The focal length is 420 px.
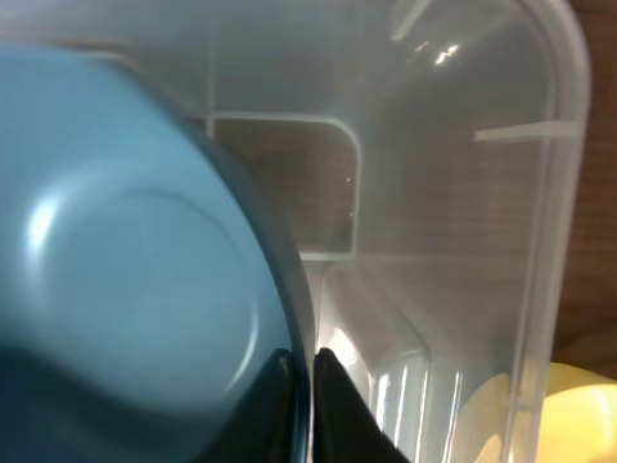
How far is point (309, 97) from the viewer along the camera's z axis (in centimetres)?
20.7

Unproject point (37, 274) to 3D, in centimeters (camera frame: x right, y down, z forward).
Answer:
(-9.6, 1.5, 14.5)

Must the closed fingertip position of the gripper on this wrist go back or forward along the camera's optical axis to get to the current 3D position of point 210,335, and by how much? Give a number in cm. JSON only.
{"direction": "forward", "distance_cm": 5.5}

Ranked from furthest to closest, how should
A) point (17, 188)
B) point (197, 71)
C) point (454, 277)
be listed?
point (454, 277), point (197, 71), point (17, 188)

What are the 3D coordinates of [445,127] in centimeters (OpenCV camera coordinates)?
(7.0, -5.3, 21.4)

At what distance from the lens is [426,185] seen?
8.61 inches

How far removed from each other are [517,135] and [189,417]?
0.659 ft

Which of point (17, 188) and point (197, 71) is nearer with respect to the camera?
point (17, 188)

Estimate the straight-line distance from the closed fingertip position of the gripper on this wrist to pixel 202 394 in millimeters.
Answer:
67

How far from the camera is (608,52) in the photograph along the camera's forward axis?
0.21 m

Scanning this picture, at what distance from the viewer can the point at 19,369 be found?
5.58 inches

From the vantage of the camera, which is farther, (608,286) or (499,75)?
(608,286)

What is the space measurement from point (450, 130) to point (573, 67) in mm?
69

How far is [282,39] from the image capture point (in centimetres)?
20.0

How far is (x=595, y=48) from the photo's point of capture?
0.21 meters

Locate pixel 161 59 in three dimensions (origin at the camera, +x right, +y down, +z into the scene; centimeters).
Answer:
(-7.1, -8.3, 19.9)

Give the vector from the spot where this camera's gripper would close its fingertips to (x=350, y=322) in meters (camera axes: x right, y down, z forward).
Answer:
(0.025, 0.014, 0.131)

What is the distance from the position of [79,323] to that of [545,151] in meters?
0.23

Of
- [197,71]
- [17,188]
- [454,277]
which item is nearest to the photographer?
[17,188]

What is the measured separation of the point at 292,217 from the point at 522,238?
123mm

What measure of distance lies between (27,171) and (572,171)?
248 millimetres

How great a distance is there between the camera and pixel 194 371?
148 millimetres

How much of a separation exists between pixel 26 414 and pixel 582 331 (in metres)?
0.27

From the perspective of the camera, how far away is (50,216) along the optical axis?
0.14m

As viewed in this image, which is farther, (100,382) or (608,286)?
(608,286)

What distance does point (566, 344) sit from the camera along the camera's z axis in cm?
23.6

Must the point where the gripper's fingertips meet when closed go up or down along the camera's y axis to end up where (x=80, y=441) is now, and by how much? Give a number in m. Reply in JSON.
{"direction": "down", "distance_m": 0.037}
